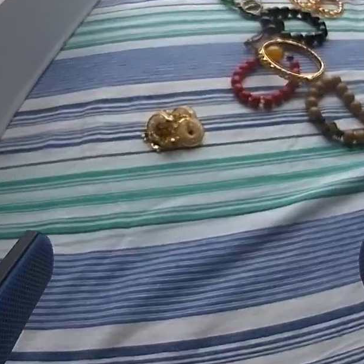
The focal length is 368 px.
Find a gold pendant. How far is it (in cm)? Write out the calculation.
Location: (174, 128)
Edges: (144, 132), (202, 125)
Apparent size = √((202 - 144)² + (132 - 125)²) = 58 px
Actual size ≈ 4.6 cm
Distance from the camera = focal length · actual size / apparent size = 368 · 4.6 / 58 = 29.2 cm
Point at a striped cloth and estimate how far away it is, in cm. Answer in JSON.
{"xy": [207, 212], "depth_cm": 25.1}
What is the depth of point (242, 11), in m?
0.406
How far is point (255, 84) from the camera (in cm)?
33.4
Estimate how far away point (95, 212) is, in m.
0.246
